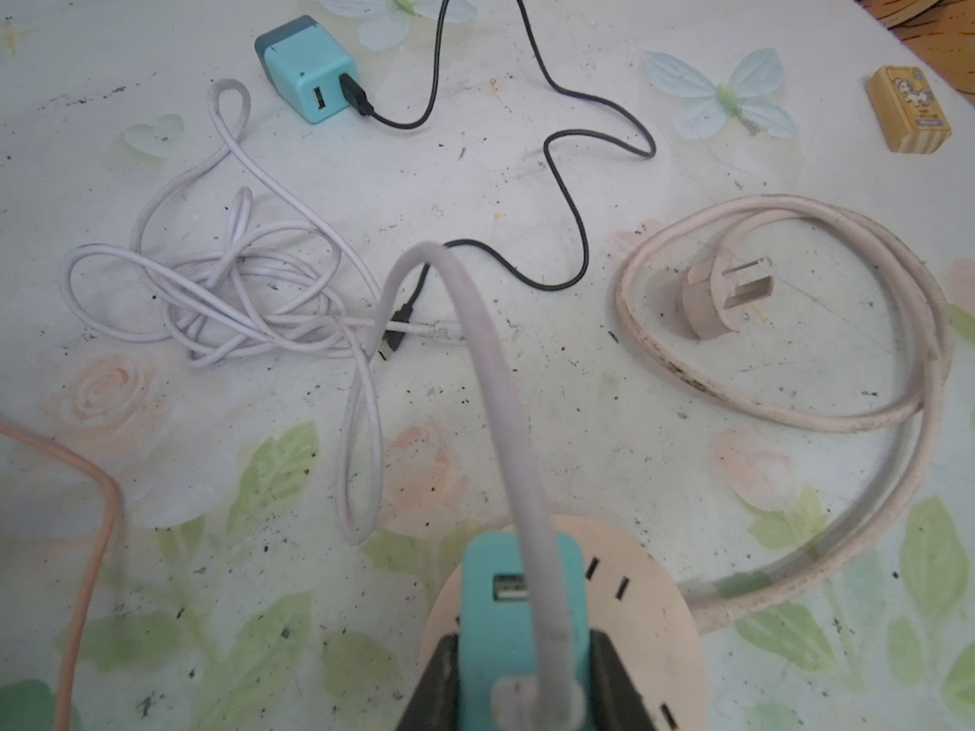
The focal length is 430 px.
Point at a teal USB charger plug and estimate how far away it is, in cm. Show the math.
Location: (306, 60)
Edges: (279, 92), (336, 40)
Size in pixels = √((336 − 279)² + (92 − 40)²) = 77 px
Real size ≈ 4.4 cm
Depth = focal length × real size / size in pixels = 430 × 4.4 / 77 = 24.6 cm
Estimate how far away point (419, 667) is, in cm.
17.3
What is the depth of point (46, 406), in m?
0.201
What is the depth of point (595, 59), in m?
0.306
